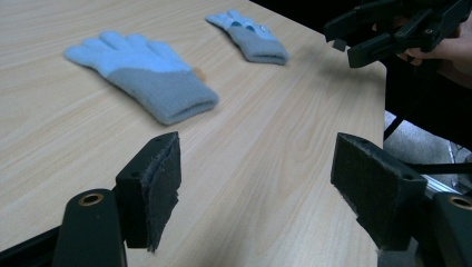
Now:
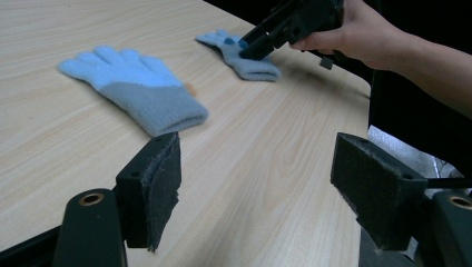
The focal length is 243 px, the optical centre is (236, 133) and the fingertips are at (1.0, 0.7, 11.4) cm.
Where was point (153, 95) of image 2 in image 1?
[162, 80]
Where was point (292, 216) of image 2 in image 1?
[308, 203]
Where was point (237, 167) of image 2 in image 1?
[250, 153]
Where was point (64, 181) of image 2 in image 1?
[74, 170]
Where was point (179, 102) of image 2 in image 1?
[189, 88]
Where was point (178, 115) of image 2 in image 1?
[188, 100]
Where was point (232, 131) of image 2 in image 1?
[243, 117]
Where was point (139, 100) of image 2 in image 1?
[147, 86]
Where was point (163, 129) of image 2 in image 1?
[172, 116]
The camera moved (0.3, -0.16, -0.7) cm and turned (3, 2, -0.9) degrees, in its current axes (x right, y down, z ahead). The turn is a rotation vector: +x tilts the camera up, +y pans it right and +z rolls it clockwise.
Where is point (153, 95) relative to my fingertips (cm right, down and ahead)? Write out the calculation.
Same point in image 1: (162, 80)
Lens distortion: small
Corrected for the turn = (162, 80) rotated by (-3, -2, 0.9) degrees = (154, 91)
Shift in y = 91 − 95 = -4 px, too small to triangulate
Depth ≈ 20.0 cm
Right of the camera = (x − centre x) × depth / focal length = (153 − 236) × 20.0 / 243 = -6.8 cm
Down from the camera = (y − centre y) × depth / focal length = (95 − 133) × 20.0 / 243 = -3.1 cm
Offset = (right, down, depth) − fingertips = (-6.8, -3.1, 20.0) − (1.0, 0.7, 11.4) = (-7.8, -3.8, 8.6) cm
Would the fingertips close on that exact spot? no
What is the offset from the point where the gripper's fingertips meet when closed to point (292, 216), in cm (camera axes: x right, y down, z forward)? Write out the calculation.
Same point in image 1: (308, 203)
Lens distortion: small
Corrected for the turn = (308, 203) rotated by (-3, -2, 0.9) degrees = (299, 217)
Shift in x = 299 − 292 = 7 px, too small to triangulate
Depth ≈ 17.3 cm
Right of the camera = (x − centre x) × depth / focal length = (292 − 236) × 17.3 / 243 = 4.0 cm
Down from the camera = (y − centre y) × depth / focal length = (216 − 133) × 17.3 / 243 = 5.9 cm
Offset = (right, down, depth) − fingertips = (4.0, 5.9, 17.3) − (1.0, 0.7, 11.4) = (3.0, 5.2, 5.9) cm
Would the fingertips close on that exact spot? no
